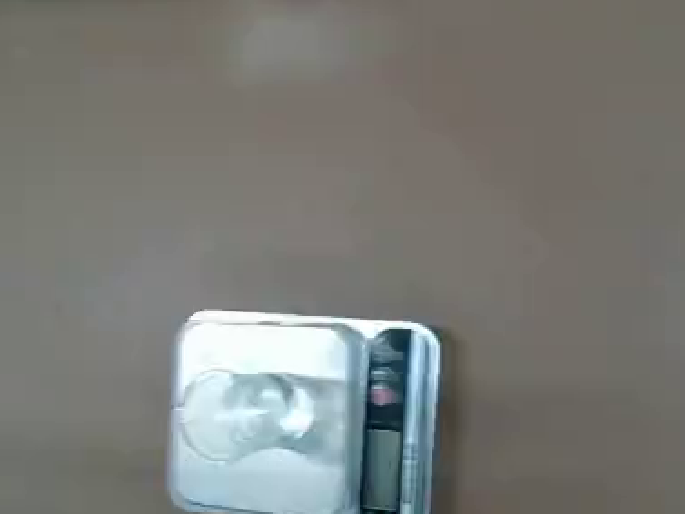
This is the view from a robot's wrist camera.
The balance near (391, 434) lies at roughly 47.3 cm from the camera.
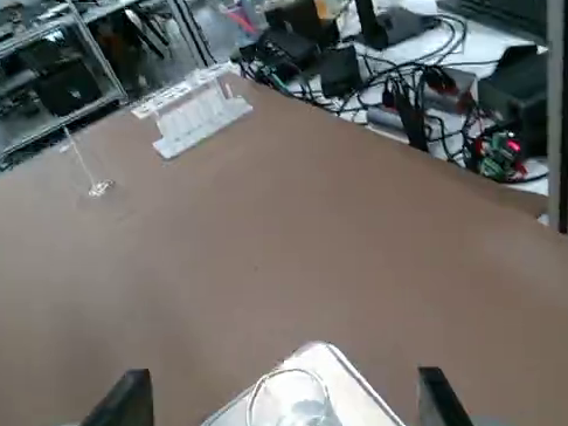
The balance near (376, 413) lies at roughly 35.1 cm from the camera.
